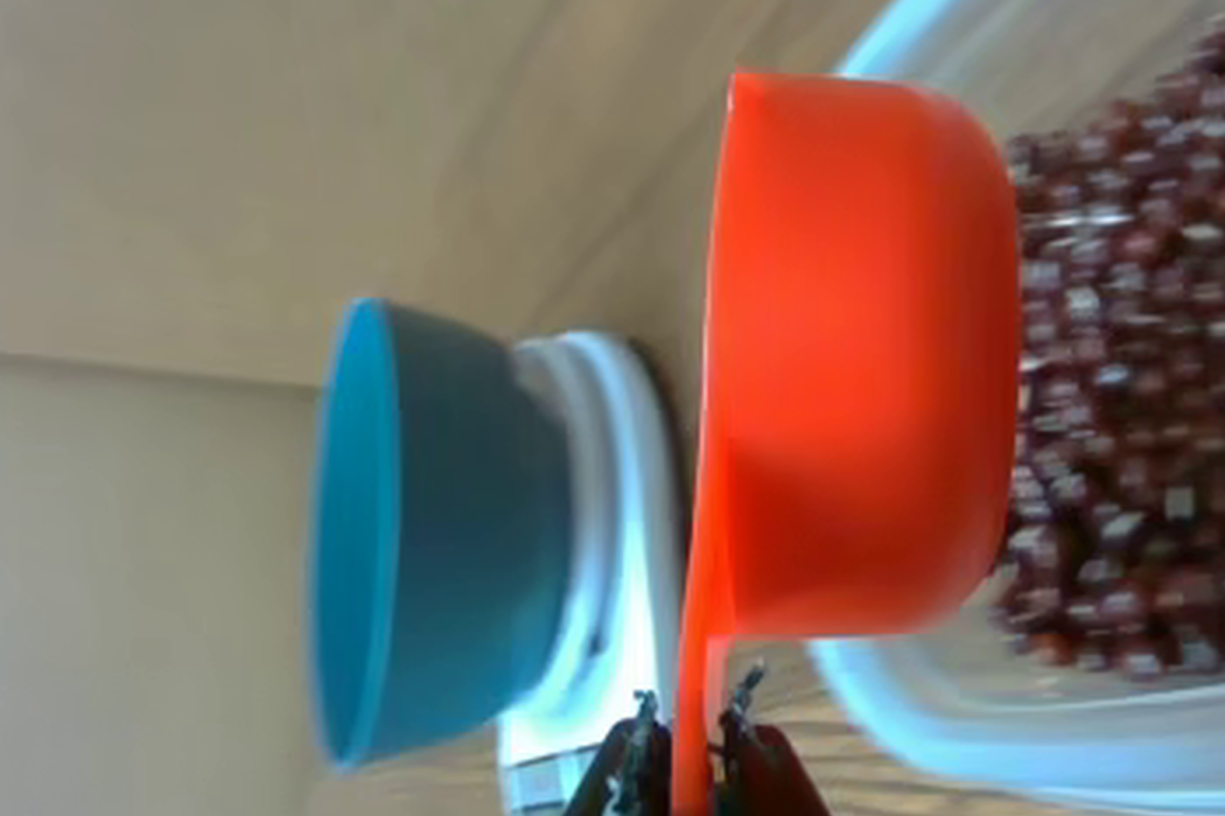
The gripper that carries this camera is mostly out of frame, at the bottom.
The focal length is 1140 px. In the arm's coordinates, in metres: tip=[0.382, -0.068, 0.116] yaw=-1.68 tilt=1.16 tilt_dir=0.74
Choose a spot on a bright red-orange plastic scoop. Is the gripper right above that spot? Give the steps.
Bright red-orange plastic scoop: pixel (862, 292)
Going straight down, the gripper lands at: (1212, 741)
Gap right in the picture: about 0.010 m (measured parallel to the ground, though from here the point appears left of the landing spot)
Gap up in the picture: about 0.041 m
Picture right, in the arm's axes = (cos(yaw), sin(yaw)) = (cos(-1.68), sin(-1.68)) = (-0.109, -0.994)
Picture up, in the arm's axes = (-sin(yaw), cos(yaw)) = (0.994, -0.109)
Move = gap right * picture right + gap up * picture up = 0.010 * (-0.109, -0.994) + 0.041 * (0.994, -0.109) = (0.040, -0.014) m
New position = tip + move = (0.382, -0.068) + (0.040, -0.014) = (0.422, -0.082) m
Distance to move = sqrt(0.040^2 + (-0.014)^2) = 0.042 m
Lined up (within 0.02 m)? 0.042 >= 0.02, so no
